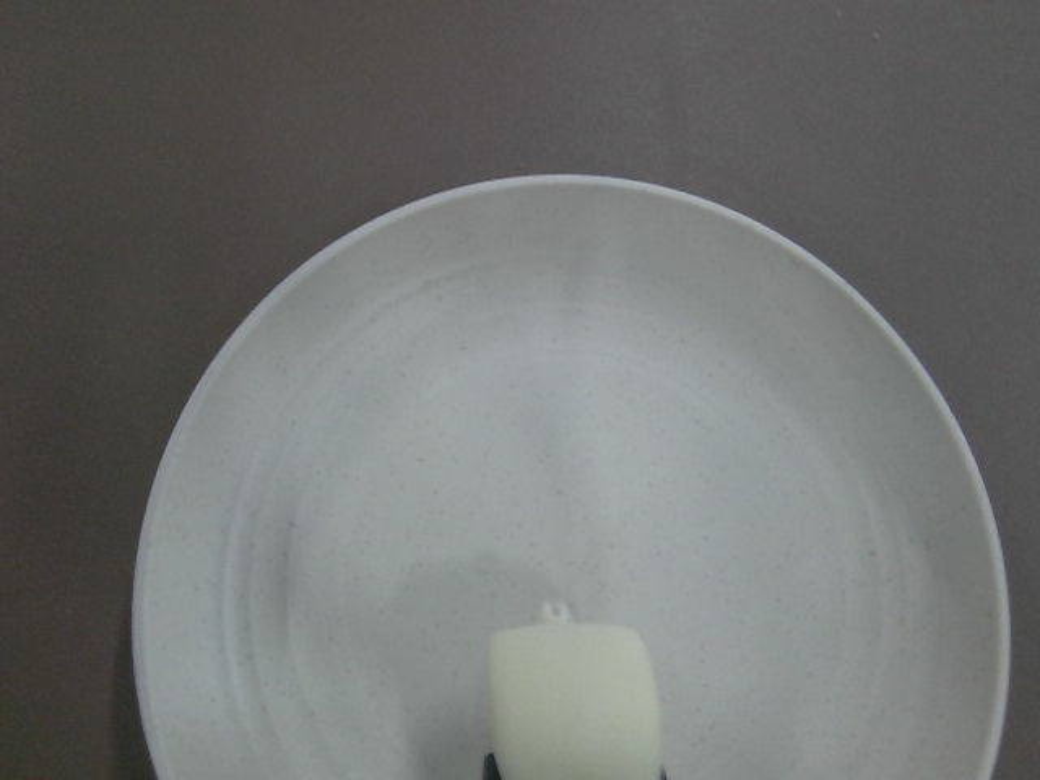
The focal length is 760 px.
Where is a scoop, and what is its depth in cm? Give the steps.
Position in the image: (576, 707)
Opposite edges: (491, 691), (657, 691)
Apparent size = 657 - 491 = 166 px
Physical size ~ 2.9 cm
Distance from the camera = focal length * physical size / apparent size = 760 * 2.9 / 166 = 13.3 cm
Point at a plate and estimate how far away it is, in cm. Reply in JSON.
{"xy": [587, 390], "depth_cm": 20.6}
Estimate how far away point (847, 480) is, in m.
0.201
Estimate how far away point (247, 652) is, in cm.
17.5
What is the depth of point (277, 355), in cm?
18.2
